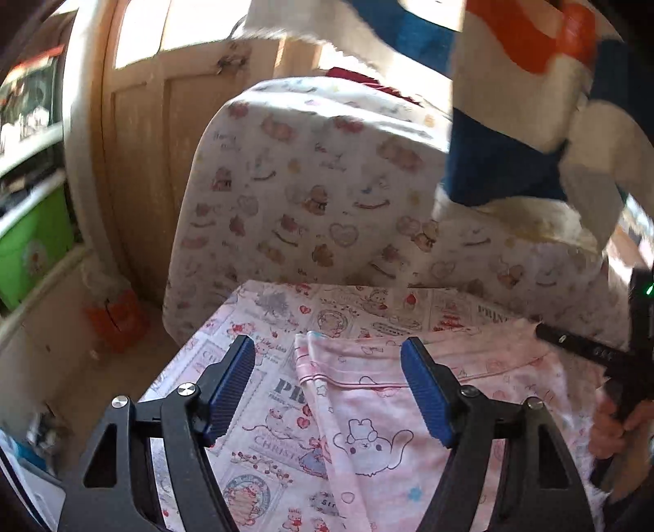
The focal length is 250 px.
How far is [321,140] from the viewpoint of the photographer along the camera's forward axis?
225mm

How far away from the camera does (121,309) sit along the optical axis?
634 millimetres

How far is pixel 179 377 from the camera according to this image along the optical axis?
0.468ft

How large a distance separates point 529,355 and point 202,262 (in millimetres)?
452

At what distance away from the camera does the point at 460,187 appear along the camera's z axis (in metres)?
0.144

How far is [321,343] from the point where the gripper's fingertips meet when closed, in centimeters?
6.4

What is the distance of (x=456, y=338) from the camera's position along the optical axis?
0.684 feet

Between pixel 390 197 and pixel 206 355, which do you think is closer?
pixel 206 355

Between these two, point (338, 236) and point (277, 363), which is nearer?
point (277, 363)

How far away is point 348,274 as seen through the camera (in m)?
0.309

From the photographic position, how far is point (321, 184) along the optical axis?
9.97 inches

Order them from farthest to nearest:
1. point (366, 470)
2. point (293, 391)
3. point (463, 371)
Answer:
point (463, 371) > point (293, 391) > point (366, 470)

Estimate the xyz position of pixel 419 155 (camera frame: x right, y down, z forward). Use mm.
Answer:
(88, -111, 205)

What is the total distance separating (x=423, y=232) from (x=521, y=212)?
0.109 m

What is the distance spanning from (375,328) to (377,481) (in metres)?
0.133

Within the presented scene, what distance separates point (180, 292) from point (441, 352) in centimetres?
39.7

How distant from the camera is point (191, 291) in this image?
1.263ft

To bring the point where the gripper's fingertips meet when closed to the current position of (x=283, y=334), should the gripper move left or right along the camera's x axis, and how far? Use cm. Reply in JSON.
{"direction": "left", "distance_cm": 3.3}

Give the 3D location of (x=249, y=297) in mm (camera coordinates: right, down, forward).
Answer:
(-67, 21, 213)

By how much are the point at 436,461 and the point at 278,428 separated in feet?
0.354

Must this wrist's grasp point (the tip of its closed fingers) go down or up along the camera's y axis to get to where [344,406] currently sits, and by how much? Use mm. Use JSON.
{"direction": "down", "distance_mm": 56}

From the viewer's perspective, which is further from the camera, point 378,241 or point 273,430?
point 378,241

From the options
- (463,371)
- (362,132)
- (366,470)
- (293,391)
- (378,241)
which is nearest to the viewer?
(366,470)

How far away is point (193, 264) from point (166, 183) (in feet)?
1.206

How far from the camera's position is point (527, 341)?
0.203 metres

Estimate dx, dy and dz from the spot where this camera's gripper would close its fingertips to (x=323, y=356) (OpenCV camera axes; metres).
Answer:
(-0.001, 0.027, 0.052)

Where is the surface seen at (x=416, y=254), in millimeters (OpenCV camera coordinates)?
(99, -21, 261)
